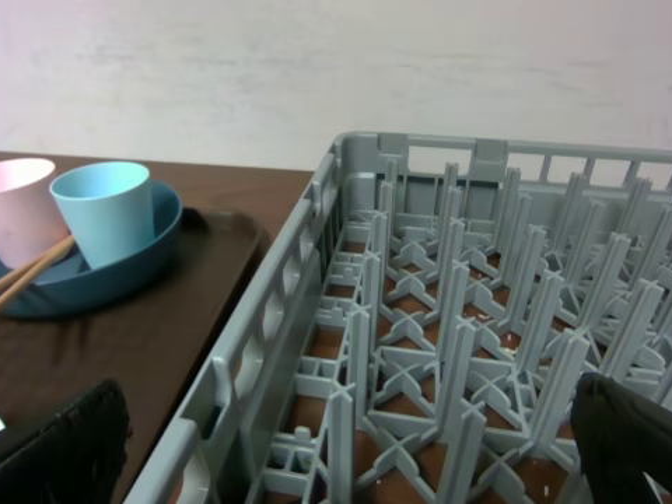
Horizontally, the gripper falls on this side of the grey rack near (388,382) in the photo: left
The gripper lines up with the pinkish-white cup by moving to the left.
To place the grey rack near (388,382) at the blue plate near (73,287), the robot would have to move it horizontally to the left in the image.
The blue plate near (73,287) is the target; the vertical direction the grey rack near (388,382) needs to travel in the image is up.
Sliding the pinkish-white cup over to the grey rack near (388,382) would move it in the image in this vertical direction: down.
